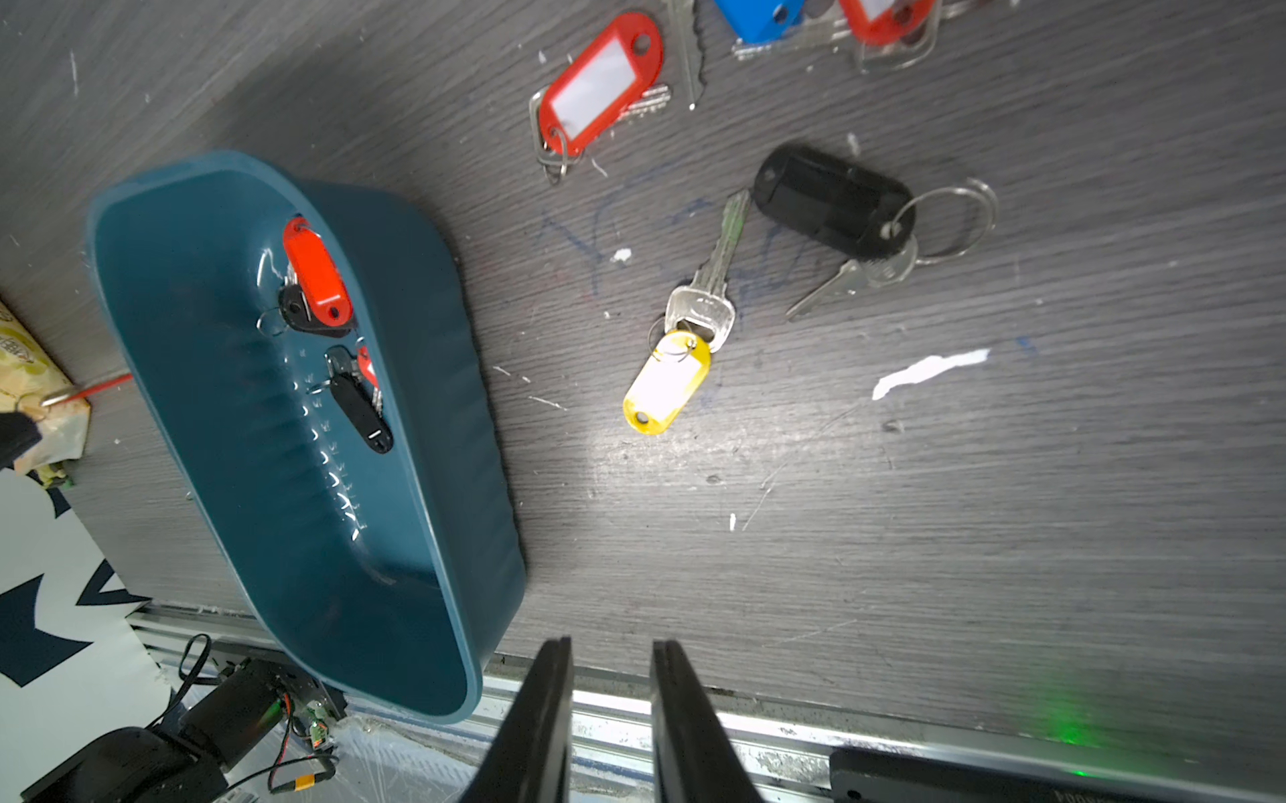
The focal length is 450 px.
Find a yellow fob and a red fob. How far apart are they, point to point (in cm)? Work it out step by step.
Yellow fob: at (668, 383), depth ≈ 18.2 cm
Red fob: at (597, 85), depth ≈ 15.3 cm
Offset in the image plane ≈ 9.7 cm
Depth offset = 18.2 - 15.3 = 2.9 cm
Distance = √(offset in the image plane² + depth offset²) = √(9.7² + 2.9²) = 10.1 cm
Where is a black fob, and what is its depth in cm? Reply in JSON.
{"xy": [828, 202], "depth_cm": 13.8}
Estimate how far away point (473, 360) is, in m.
0.208
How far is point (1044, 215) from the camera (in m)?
0.125
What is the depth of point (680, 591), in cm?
22.7
